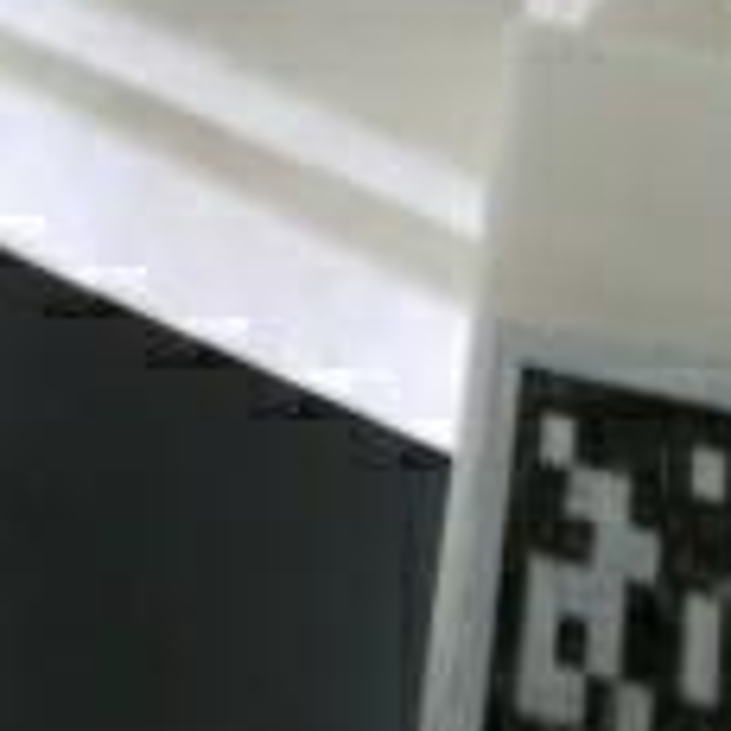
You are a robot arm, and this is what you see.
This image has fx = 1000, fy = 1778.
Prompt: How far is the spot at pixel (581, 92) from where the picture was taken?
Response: about 8.1cm

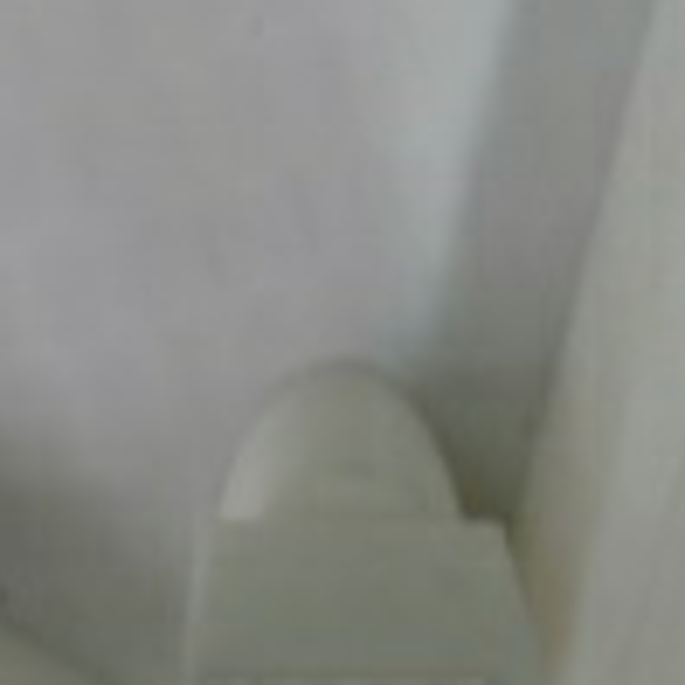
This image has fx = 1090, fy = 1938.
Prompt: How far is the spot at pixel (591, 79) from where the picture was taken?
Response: about 13.3cm

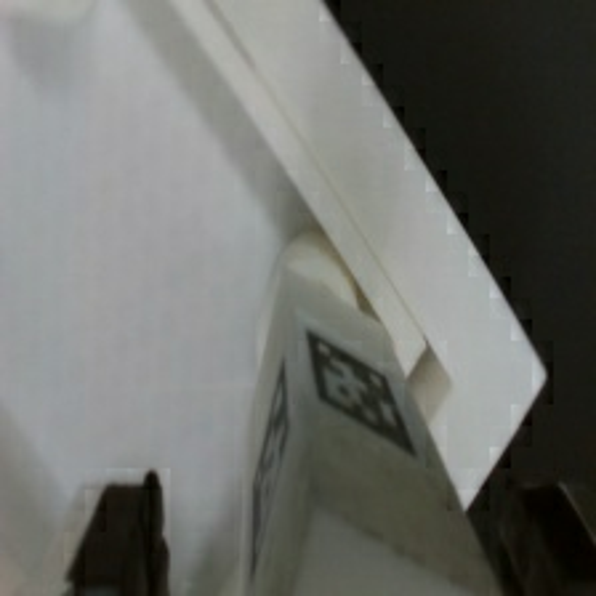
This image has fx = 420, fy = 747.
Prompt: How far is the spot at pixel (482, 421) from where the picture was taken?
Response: about 12.9cm

